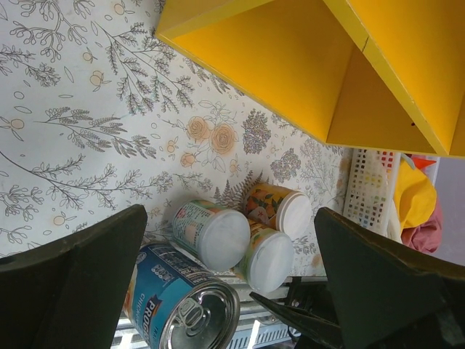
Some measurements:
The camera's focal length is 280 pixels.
Starting your eye at the tall can near 179,307 in the image and moving it to the fruit-pictured orange small can near 281,207, does your gaze move left or right?
A: left B: right
B: right
For the tall can near 179,307 and the fruit-pictured orange small can near 281,207 to be equally far from the camera by moving only the tall can near 179,307, should the tall can near 179,307 go toward the camera or away from the camera?
A: toward the camera B: away from the camera
B: away from the camera
Tapping the fruit-pictured orange small can near 281,207 on its right side as the camera sees it: will that move the fruit-pictured orange small can near 281,207 away from the tall can near 179,307?
A: yes B: no
B: no
